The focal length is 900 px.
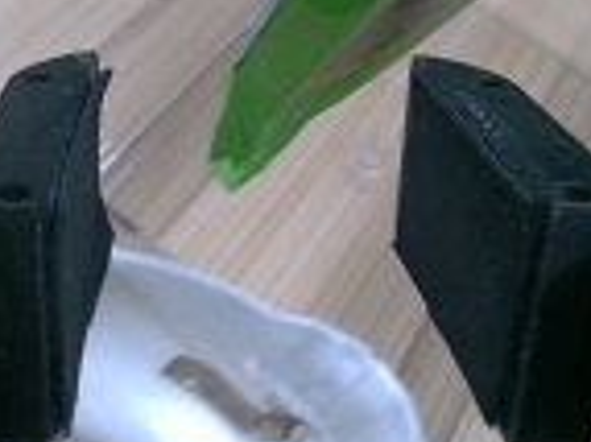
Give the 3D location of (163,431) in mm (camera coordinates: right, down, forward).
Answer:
(-30, 46, 200)

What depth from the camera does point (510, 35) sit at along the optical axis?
422mm

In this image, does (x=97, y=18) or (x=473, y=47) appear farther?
(x=473, y=47)

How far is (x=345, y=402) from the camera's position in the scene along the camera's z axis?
19.6cm

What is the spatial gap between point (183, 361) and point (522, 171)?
5.40 inches

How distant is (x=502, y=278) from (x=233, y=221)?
23.7cm

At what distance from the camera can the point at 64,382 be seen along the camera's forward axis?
0.083 metres

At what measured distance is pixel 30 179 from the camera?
3.15 inches

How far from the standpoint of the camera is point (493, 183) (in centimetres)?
8.9

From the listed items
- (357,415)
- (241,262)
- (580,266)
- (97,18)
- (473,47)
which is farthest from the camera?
(473,47)

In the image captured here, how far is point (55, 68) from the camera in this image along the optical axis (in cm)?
10.4

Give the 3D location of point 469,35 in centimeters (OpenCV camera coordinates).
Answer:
(7.8, -8.5, 41.3)

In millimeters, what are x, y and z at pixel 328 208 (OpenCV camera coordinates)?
(11, -5, 339)

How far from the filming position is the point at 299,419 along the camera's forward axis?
8.10 inches

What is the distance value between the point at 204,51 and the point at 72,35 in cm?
5.3

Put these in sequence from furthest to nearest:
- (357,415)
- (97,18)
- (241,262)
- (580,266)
(97,18), (241,262), (357,415), (580,266)

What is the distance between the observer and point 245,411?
0.685 feet

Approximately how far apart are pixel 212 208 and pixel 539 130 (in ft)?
0.761

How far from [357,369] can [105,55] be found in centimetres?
19.4

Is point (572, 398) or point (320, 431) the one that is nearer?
point (572, 398)

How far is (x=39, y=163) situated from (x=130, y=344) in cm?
13.1

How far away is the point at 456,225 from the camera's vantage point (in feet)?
0.325

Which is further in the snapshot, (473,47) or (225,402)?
(473,47)
